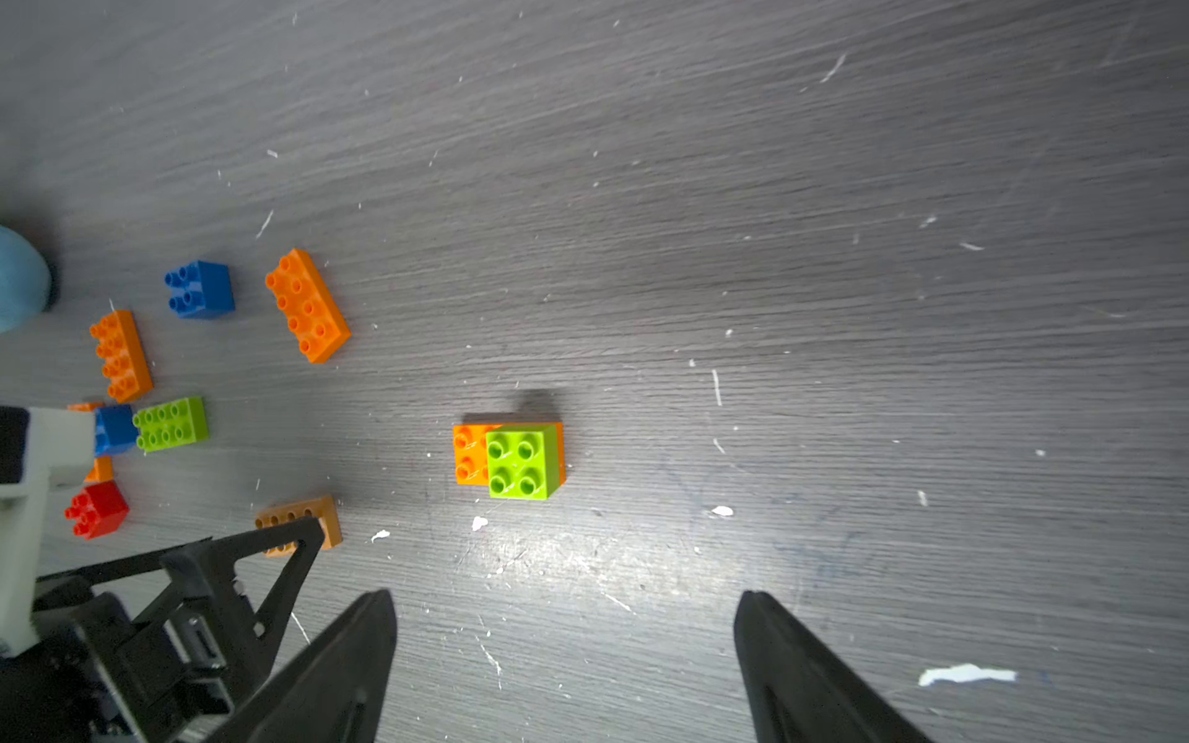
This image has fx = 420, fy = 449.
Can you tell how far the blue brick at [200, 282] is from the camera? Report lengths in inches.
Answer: 11.3 inches
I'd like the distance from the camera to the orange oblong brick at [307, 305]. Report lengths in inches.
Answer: 10.5 inches
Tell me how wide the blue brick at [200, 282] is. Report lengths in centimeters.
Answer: 4.1 centimeters
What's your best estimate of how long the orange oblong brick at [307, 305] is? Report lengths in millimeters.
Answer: 68 millimeters
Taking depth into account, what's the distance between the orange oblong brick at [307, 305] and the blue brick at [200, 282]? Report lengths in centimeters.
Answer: 9.1 centimeters
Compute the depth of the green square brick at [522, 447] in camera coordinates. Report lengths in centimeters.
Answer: 20.3 centimeters
